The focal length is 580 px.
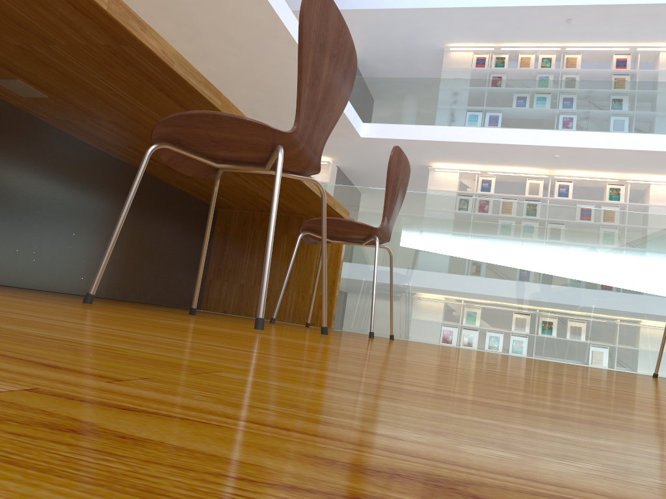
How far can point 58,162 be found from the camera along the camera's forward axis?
2001 mm

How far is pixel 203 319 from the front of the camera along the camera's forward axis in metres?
1.19

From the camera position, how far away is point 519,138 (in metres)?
7.75

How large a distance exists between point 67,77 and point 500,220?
2102mm

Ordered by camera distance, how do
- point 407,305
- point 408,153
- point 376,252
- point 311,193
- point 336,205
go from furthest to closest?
point 408,153
point 407,305
point 336,205
point 311,193
point 376,252

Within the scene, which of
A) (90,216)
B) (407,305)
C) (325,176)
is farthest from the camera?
(325,176)

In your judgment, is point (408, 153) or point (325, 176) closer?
point (408, 153)

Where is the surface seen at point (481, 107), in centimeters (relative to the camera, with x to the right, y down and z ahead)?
(208, -199, 807)

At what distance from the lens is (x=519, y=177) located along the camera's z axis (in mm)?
8940

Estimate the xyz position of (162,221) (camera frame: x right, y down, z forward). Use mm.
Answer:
(-780, -127, 2645)

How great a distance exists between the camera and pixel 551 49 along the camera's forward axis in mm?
8975

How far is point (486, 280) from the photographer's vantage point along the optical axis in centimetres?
287

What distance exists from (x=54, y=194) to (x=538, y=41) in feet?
28.2

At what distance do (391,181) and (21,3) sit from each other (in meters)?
1.27

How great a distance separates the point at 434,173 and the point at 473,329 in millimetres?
6643

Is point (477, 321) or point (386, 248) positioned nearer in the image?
point (386, 248)

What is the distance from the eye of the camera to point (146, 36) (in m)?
1.24

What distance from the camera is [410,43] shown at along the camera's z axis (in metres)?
9.50

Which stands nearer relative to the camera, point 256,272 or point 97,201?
point 97,201

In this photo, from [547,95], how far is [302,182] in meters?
6.62

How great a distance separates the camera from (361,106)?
8.56m

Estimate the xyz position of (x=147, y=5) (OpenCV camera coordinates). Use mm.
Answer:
(-1915, -2519, 5949)

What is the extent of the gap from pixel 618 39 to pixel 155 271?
8.39m
